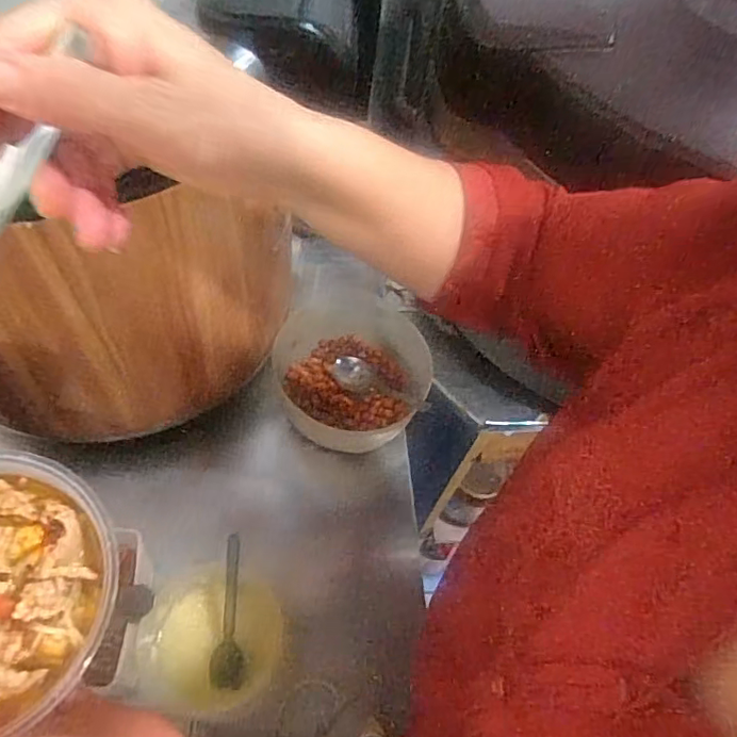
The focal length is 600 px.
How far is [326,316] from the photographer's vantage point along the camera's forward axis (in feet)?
2.14

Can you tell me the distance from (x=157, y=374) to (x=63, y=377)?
7.0 centimetres

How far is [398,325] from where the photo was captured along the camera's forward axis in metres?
0.68

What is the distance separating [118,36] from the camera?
0.706ft

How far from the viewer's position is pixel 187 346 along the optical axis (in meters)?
0.50

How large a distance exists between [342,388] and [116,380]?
236 millimetres

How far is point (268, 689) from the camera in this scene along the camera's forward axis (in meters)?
0.50

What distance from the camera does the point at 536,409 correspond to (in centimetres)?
64.0

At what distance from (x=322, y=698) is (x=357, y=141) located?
441mm

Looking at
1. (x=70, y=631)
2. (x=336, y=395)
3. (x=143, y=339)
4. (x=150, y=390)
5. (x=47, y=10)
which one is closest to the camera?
(x=47, y=10)

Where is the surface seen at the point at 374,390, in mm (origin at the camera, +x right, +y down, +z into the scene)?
(6, 24, 650)

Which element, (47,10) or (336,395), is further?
(336,395)

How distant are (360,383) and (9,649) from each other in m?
0.42

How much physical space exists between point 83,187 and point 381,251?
0.533 ft

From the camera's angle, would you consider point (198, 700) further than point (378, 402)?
No

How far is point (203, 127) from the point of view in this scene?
0.754 feet

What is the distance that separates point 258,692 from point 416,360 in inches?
14.05

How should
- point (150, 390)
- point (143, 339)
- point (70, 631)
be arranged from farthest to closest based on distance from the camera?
point (150, 390)
point (143, 339)
point (70, 631)

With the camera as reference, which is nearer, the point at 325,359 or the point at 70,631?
the point at 70,631

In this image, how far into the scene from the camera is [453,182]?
1.136 ft

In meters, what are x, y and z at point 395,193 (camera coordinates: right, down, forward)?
(0.015, -0.094, 0.319)

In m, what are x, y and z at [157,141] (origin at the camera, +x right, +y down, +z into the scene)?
(-0.080, -0.086, 0.226)

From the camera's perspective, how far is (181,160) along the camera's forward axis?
236mm
